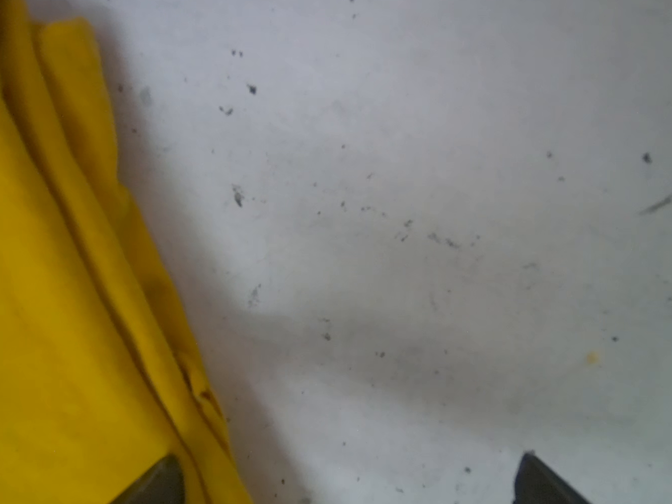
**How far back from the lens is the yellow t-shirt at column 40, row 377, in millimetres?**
95

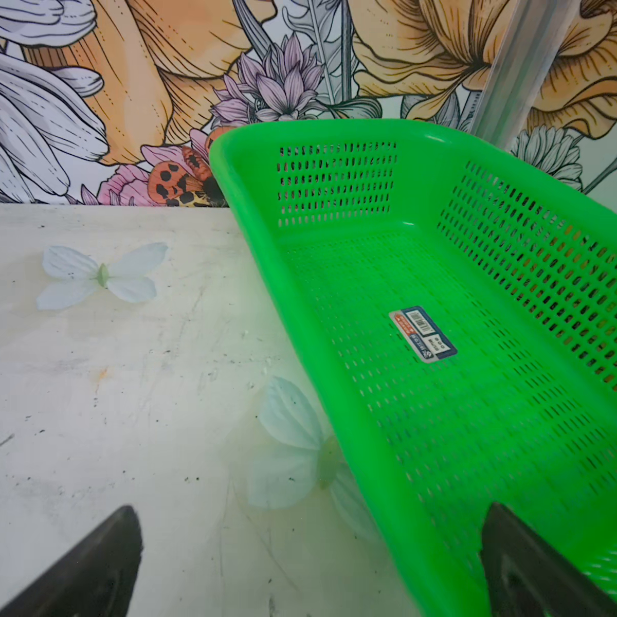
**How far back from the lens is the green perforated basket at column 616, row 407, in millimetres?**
247

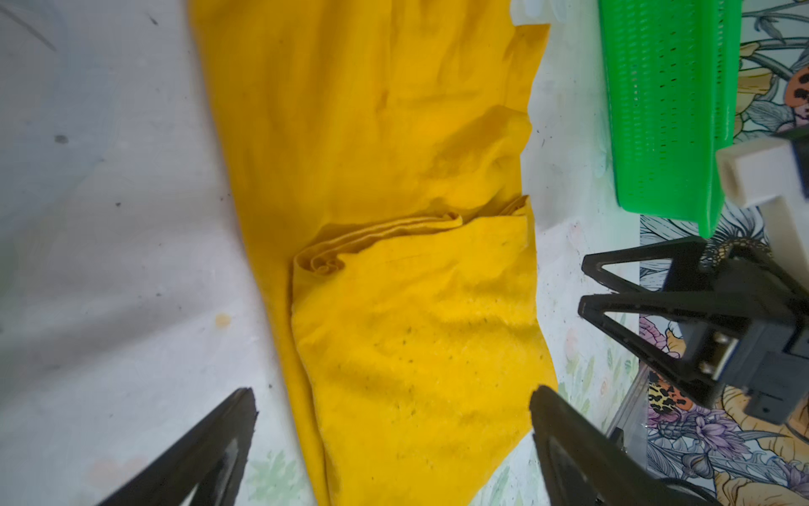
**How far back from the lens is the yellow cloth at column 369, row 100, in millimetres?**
151

